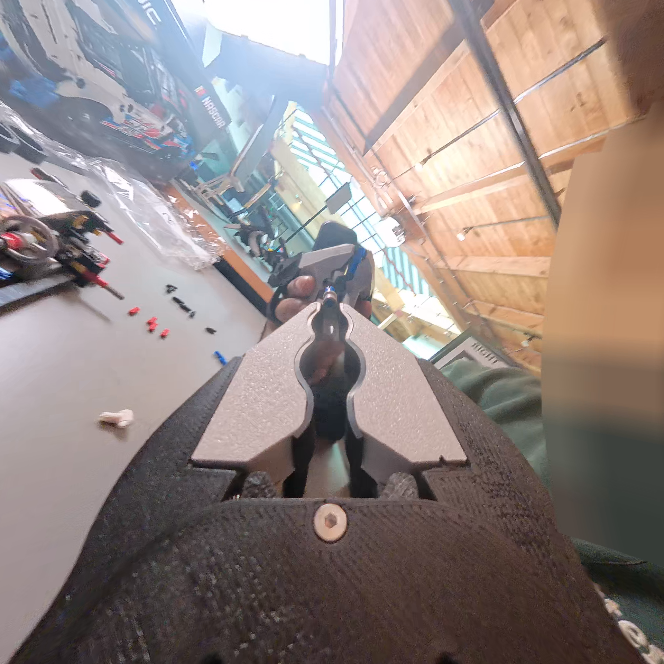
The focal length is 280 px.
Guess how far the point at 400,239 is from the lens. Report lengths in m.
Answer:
4.802 m
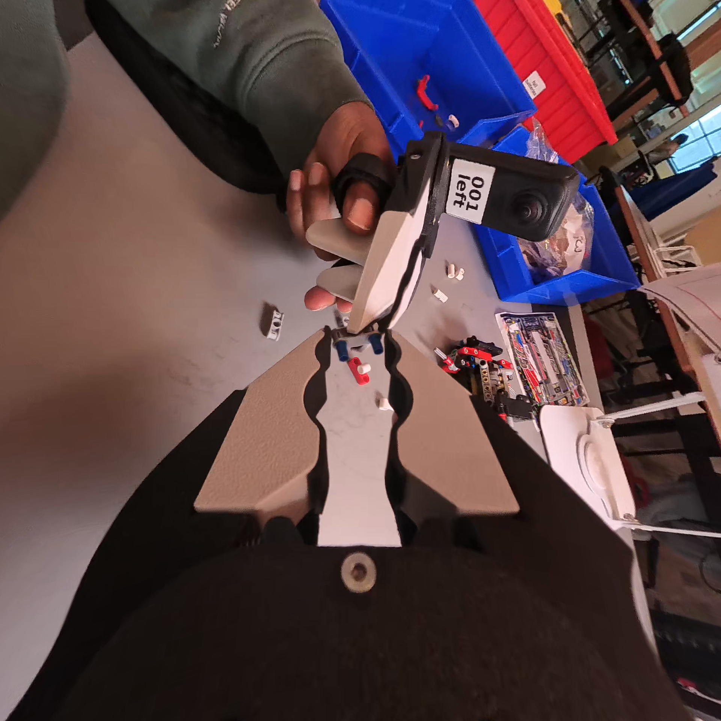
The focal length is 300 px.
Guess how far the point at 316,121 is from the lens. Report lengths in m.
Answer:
0.202 m
